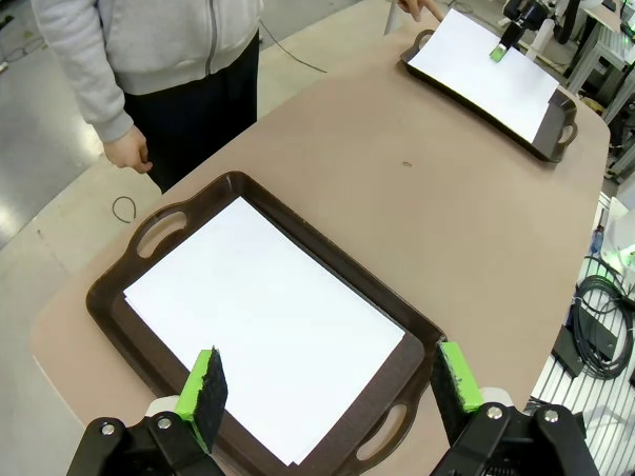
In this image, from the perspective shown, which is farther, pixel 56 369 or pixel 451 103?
pixel 451 103

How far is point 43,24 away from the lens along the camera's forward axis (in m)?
0.375

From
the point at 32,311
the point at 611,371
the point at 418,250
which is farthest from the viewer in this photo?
the point at 32,311

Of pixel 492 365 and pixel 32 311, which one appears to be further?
pixel 32 311

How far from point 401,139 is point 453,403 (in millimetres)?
580

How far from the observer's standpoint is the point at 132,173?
156.1cm

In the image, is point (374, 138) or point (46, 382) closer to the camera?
point (374, 138)

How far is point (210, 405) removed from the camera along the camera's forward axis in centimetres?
11.6

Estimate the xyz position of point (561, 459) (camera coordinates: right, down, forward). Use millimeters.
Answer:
(60, 54, 68)

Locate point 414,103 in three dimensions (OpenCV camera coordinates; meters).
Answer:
(0.186, -0.258, 0.685)

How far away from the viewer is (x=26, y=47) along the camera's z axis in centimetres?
197.4

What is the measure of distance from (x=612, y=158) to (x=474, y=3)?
1945 millimetres

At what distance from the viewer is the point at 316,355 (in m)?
0.446

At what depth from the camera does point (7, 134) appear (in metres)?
1.597

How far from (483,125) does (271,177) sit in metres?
0.436

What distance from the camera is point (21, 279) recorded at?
1.275m

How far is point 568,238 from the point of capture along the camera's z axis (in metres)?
0.581

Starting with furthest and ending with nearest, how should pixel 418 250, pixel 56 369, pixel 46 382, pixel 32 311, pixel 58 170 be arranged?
pixel 58 170 → pixel 32 311 → pixel 46 382 → pixel 418 250 → pixel 56 369

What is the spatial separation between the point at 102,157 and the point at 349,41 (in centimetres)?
161.1

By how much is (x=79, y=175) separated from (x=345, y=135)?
1.481 metres

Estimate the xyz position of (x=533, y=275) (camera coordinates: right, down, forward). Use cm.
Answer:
(34.3, 5.9, 53.7)

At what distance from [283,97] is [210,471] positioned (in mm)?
1962

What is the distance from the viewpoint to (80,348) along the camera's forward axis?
0.416 meters
